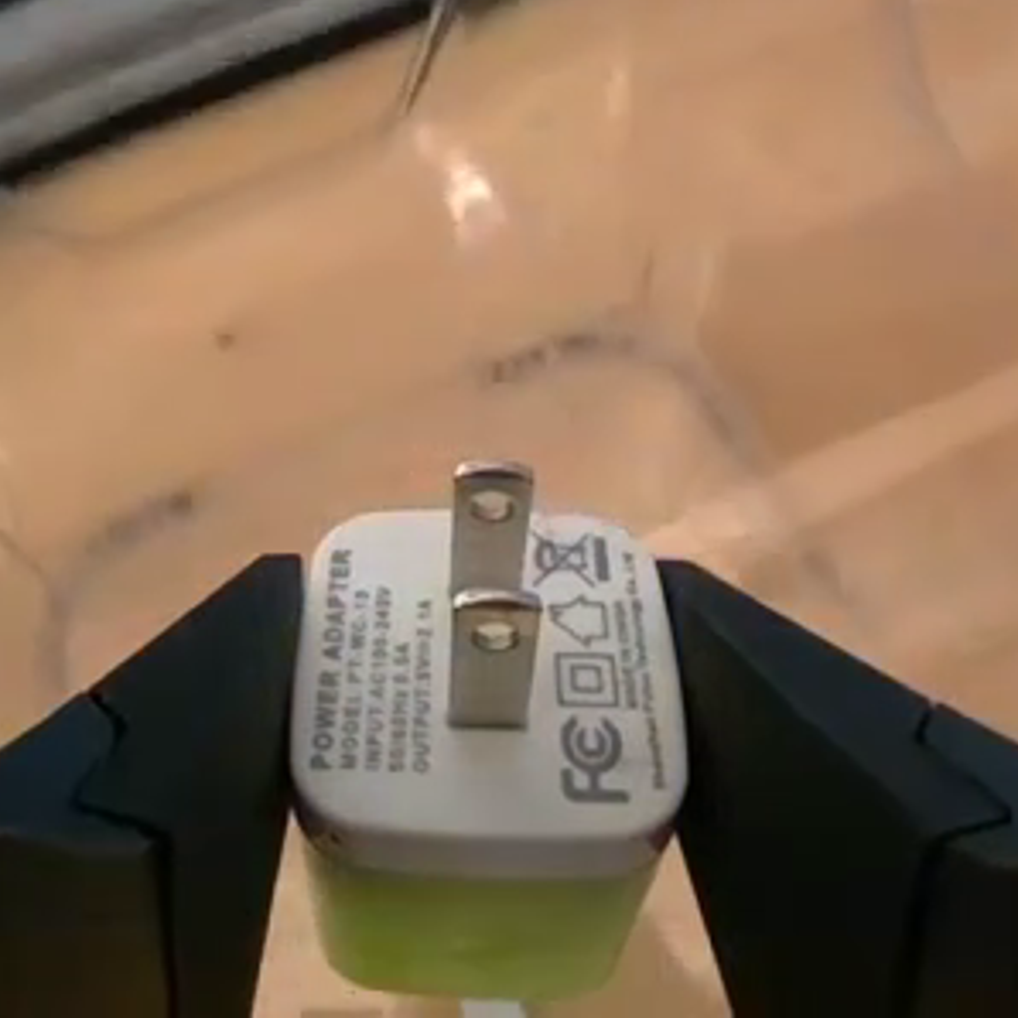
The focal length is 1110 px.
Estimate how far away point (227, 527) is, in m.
0.23
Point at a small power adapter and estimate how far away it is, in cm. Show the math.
Position in the image: (476, 719)
Endpoints: (292, 732), (681, 732)
Size in the image = 681 - 292 = 389 px
True size ≈ 3.0 cm
Depth = focal length × true size / size in the image = 1110 × 3.0 / 389 = 8.6 cm
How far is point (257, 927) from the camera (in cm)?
8.4
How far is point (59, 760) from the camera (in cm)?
6.6
